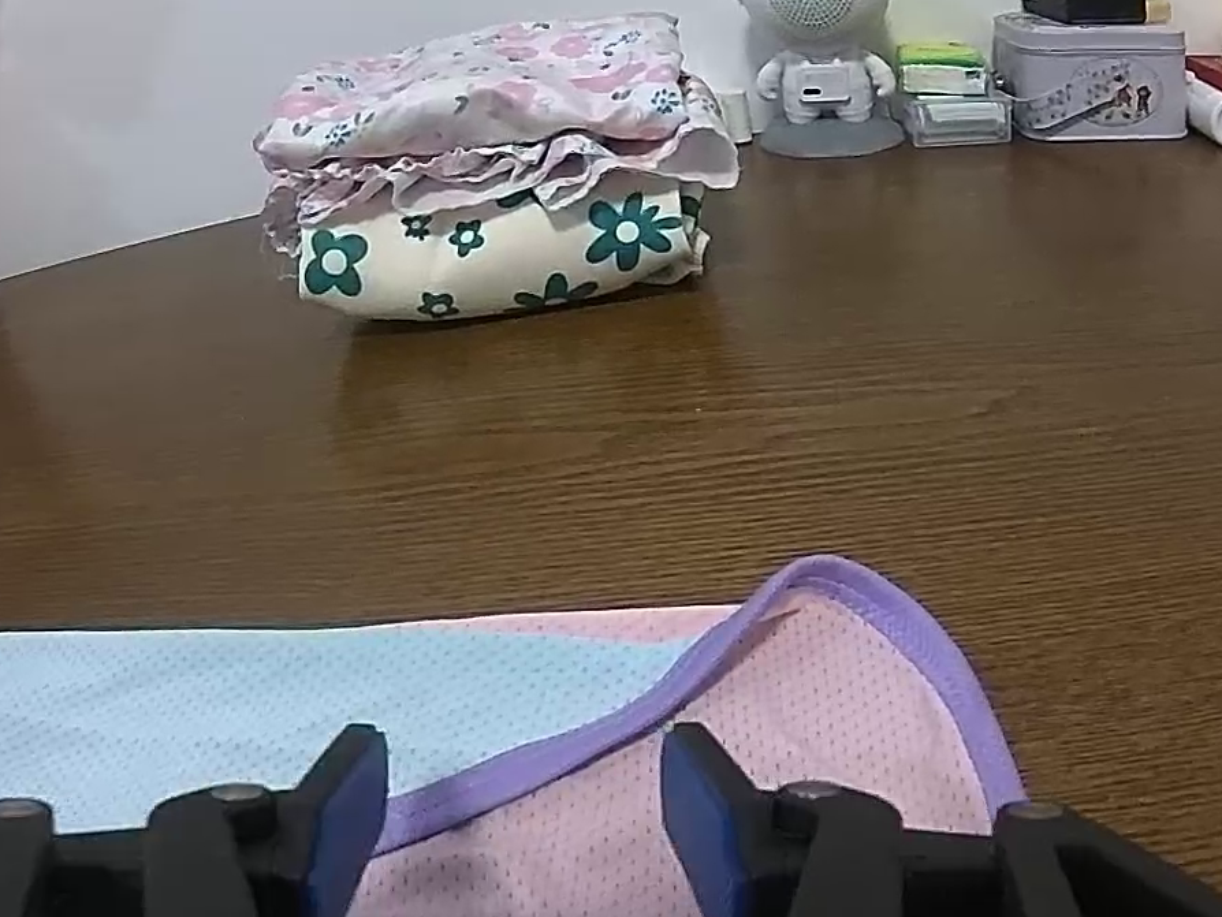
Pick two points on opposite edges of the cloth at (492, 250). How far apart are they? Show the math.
Physical size ≈ 15.2 cm
Edges: (296, 269), (702, 230)
Apparent size = sqrt((702 - 296)^2 + (269 - 230)^2) = 408 px
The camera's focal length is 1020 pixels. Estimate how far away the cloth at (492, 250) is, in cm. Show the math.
Depth = focal length * physical size / apparent size = 1020 * 15.2 / 408 = 38.0 cm
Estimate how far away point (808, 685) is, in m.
0.200
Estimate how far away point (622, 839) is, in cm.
17.5
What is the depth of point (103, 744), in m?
0.213
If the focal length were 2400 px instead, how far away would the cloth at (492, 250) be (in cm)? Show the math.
Depth = focal length * physical size / apparent size = 2400 * 15.2 / 408 = 89.4 cm
